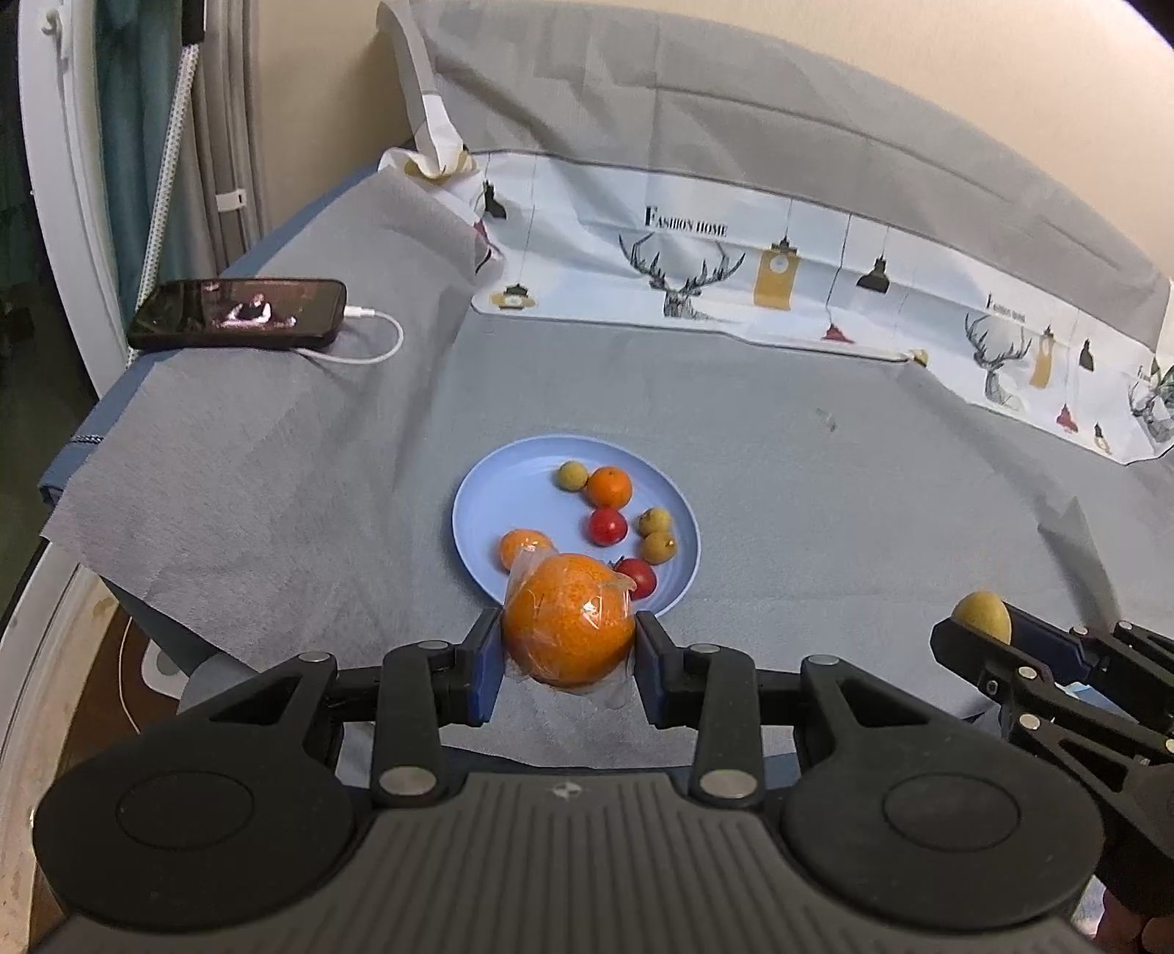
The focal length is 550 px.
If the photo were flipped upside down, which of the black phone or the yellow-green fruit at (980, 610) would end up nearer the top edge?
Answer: the yellow-green fruit
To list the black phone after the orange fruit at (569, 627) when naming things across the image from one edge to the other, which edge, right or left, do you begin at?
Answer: right
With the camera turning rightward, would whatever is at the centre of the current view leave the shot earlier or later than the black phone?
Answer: later
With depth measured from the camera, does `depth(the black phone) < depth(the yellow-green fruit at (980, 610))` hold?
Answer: no
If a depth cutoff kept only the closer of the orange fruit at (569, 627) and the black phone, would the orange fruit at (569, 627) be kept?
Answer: yes
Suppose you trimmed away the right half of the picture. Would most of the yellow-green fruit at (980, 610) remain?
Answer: no
